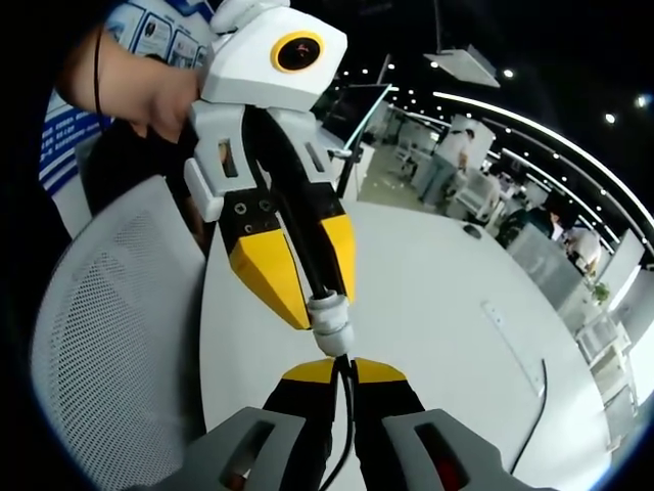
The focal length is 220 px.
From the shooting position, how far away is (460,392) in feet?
0.81

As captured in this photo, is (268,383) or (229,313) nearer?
(268,383)

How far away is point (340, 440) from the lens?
172 millimetres

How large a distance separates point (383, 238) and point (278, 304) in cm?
47.4

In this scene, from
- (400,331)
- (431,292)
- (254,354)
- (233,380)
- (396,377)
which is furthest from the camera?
(431,292)

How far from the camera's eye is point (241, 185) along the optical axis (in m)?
0.09

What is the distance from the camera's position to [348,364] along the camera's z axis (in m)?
0.11

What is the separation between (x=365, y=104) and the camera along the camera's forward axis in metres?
0.52

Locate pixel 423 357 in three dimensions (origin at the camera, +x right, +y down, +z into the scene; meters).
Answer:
(0.135, 0.159, 0.290)

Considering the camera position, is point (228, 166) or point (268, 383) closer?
point (228, 166)

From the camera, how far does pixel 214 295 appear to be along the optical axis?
272mm

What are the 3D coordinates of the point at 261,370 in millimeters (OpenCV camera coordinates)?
(-88, 135, 216)

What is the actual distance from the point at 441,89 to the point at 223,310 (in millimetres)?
6231

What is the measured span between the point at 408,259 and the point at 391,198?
288.1 centimetres

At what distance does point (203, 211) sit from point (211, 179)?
14mm

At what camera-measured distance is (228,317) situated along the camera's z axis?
255 millimetres

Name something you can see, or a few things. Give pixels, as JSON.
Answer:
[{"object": "cable gland", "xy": [332, 325]}]

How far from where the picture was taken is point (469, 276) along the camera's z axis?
529 mm
